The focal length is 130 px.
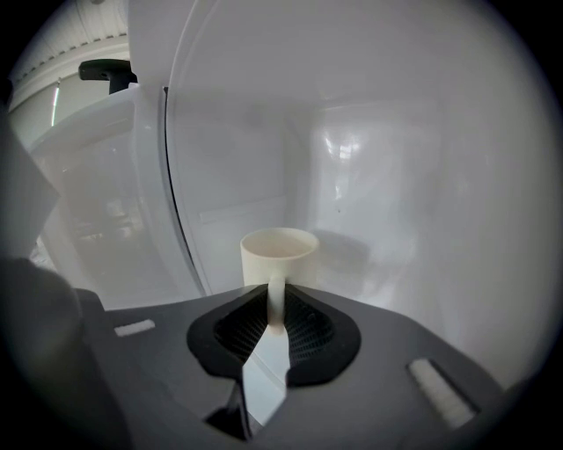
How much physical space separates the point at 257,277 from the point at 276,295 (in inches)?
0.94

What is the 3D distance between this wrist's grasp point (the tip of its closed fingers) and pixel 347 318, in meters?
0.066

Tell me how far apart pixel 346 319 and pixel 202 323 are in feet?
0.234

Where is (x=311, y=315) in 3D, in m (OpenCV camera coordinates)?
(0.019, 0.056, 0.068)

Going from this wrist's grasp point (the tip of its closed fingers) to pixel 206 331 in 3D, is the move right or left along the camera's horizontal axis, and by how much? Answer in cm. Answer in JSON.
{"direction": "left", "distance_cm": 2.5}

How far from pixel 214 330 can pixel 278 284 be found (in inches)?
2.27

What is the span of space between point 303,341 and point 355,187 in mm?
229

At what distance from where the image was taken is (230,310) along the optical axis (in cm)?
6.3

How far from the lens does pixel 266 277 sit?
10.5 cm

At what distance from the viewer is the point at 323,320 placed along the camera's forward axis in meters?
0.061

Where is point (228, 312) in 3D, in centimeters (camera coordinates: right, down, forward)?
(-2.7, 4.8, 6.0)

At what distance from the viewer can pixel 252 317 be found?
0.251ft

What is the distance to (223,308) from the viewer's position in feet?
0.211

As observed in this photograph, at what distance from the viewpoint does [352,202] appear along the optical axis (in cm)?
21.9

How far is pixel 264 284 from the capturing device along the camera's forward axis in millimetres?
101

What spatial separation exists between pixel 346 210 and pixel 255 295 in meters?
0.215

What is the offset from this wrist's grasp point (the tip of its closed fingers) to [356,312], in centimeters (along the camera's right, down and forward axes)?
(5.0, -0.3, -4.7)

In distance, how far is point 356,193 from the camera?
0.691 ft

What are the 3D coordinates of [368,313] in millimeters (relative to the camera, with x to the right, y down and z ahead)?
(49, 51, 57)

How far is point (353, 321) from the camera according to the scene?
53 mm

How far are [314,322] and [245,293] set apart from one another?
50mm
